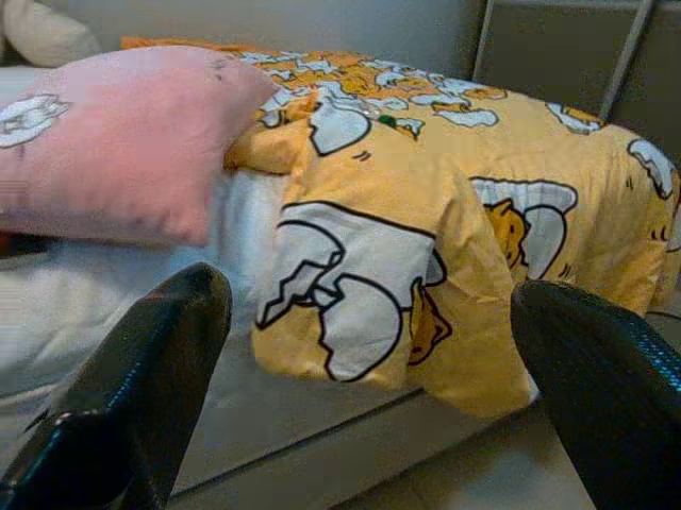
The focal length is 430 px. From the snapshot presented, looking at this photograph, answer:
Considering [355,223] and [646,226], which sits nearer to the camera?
[355,223]

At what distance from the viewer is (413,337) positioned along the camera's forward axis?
1.639ft

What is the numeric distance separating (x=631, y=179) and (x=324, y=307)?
0.549 metres

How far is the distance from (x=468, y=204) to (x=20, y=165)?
18.33 inches

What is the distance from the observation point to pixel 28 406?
1.329 feet

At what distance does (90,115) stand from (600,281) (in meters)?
0.782

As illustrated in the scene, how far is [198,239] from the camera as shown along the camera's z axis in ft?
1.266

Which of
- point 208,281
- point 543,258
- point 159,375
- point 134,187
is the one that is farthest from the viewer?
point 543,258

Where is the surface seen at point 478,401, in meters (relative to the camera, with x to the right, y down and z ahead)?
(0.193, 0.205, 0.588)

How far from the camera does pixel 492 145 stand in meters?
0.717

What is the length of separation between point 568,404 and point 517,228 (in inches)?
22.05

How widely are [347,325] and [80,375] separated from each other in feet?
1.361

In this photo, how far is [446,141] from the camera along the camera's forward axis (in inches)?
28.24

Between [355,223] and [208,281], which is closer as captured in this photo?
[208,281]

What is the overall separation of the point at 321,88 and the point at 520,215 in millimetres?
635

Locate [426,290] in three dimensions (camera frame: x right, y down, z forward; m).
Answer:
(0.108, 0.047, 0.526)

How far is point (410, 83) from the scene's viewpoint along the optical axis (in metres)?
1.058

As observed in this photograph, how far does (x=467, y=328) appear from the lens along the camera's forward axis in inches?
21.22

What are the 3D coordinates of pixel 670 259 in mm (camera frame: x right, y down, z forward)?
(580, 12, 740)

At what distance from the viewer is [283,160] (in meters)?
0.568

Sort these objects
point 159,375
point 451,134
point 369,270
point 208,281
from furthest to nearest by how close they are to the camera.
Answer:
point 451,134, point 369,270, point 208,281, point 159,375

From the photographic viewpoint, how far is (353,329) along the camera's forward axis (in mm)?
468
